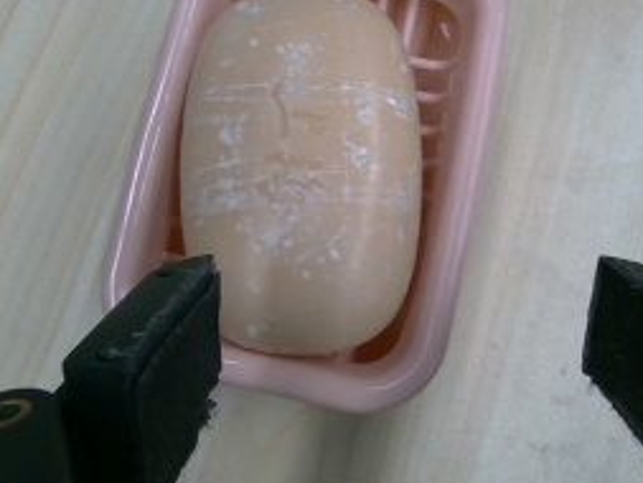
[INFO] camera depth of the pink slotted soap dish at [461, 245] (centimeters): 13.2
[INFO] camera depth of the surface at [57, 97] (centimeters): 17.9
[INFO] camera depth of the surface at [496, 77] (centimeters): 13.8
